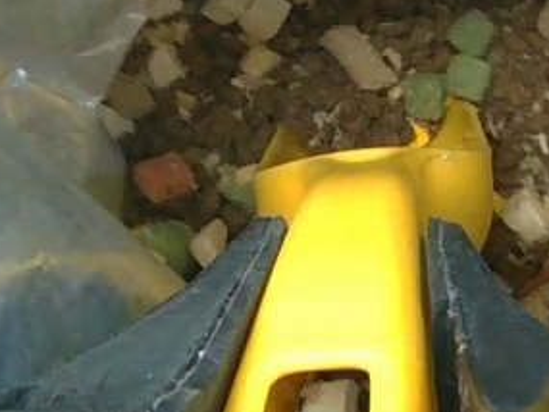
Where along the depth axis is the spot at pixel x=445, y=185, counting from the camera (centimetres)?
17.6
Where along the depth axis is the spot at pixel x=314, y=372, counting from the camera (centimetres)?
8.7
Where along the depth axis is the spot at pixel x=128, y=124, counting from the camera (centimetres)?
24.0
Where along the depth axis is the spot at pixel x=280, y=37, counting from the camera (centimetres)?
25.0
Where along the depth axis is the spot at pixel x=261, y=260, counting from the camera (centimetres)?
11.7
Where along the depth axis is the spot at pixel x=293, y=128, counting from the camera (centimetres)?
23.7
